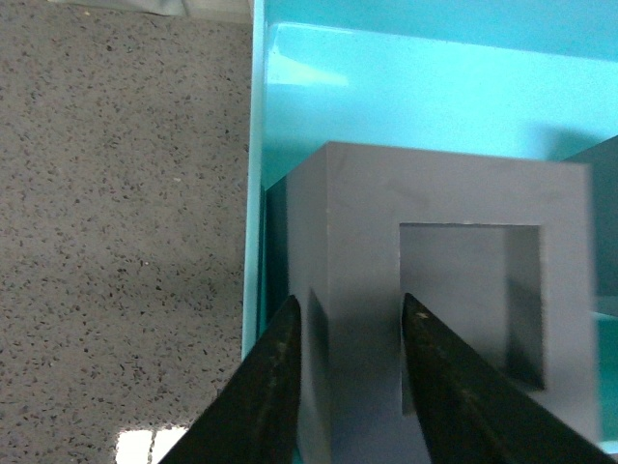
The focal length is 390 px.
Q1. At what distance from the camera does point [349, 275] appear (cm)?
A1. 9.4 centimetres

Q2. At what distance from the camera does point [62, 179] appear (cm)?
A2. 21.0 centimetres

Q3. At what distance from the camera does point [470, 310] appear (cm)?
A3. 11.5 centimetres

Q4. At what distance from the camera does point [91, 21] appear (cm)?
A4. 23.1 centimetres

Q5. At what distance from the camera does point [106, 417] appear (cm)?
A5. 19.1 centimetres

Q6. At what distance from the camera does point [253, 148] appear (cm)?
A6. 12.7 centimetres

